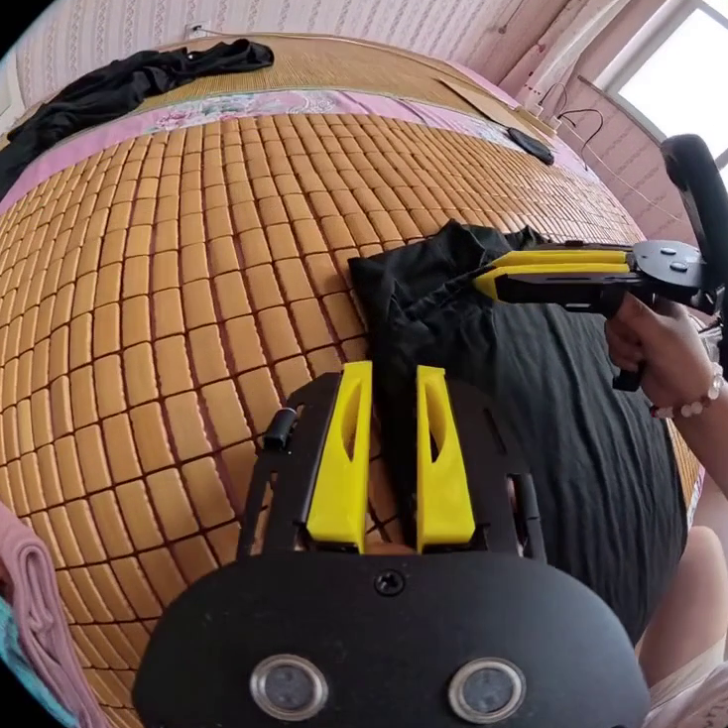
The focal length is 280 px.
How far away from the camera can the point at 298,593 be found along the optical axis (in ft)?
0.145

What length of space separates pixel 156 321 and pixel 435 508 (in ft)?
0.728

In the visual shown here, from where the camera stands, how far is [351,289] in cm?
23.4

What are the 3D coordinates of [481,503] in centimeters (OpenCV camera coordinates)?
(3.0, 3.7, 6.3)

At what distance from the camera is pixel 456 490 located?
6.8 centimetres

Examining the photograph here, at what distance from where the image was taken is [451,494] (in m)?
0.067

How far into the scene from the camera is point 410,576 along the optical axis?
46mm

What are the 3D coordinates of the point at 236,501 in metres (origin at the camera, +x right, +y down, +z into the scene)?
(-0.082, 0.085, 0.155)

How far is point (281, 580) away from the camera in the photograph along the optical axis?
1.84 inches

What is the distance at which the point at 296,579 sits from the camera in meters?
0.047

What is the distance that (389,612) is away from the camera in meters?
0.040

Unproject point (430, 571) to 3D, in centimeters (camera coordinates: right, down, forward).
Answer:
(1.2, 4.2, 4.6)

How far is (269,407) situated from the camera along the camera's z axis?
183mm

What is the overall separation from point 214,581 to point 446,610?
0.163 ft
